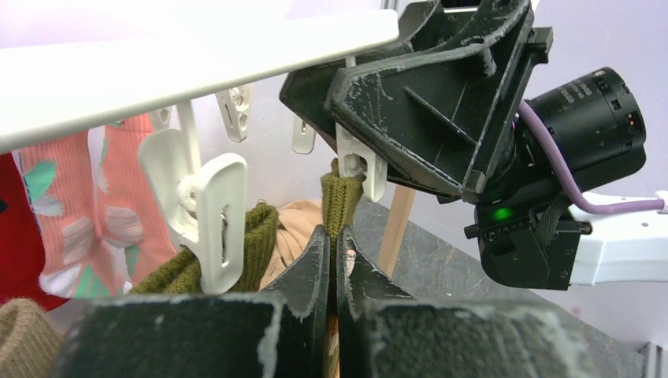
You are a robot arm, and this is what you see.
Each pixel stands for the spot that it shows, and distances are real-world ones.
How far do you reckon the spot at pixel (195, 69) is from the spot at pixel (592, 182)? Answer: 24.8 centimeters
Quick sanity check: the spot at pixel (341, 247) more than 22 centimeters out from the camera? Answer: no
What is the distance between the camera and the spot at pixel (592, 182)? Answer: 22.1 centimeters
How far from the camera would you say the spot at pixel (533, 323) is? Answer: 3.2 centimeters
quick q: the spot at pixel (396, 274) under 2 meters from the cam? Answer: yes
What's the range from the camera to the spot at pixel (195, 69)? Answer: 7.3 centimeters
